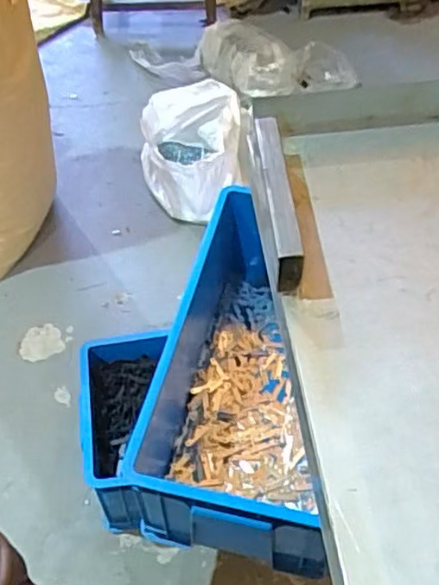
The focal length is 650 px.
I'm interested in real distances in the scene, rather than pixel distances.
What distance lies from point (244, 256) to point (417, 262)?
2.553 ft

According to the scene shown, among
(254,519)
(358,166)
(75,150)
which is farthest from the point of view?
(75,150)

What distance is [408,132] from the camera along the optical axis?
639 mm

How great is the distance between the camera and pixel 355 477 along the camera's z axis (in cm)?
39.7

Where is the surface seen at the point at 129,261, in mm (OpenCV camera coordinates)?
(-228, -76, 1650)

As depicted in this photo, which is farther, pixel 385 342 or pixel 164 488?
pixel 164 488

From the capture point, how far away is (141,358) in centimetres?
127.4

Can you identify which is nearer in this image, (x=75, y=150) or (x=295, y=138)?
(x=295, y=138)

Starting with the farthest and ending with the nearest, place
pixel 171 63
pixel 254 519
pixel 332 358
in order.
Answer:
pixel 171 63 > pixel 254 519 > pixel 332 358

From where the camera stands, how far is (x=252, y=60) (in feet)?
7.255

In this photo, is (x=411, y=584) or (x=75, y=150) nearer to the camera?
(x=411, y=584)

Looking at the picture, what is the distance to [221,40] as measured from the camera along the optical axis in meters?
2.237

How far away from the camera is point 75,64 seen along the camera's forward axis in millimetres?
2409

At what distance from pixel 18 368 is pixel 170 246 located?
1.692ft

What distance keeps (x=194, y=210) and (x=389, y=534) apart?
146.2cm

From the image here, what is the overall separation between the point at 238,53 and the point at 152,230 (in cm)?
77.7

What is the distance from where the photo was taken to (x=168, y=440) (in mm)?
1063

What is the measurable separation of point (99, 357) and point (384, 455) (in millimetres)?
900

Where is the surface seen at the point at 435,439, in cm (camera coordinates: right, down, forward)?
(13.7, 9.4, 41.4)

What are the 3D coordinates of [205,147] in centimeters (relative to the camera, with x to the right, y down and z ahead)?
(-4.3, -42.9, 197.0)

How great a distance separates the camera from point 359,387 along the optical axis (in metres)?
0.440

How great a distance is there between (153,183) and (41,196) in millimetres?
392

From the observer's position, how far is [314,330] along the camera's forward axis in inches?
18.71
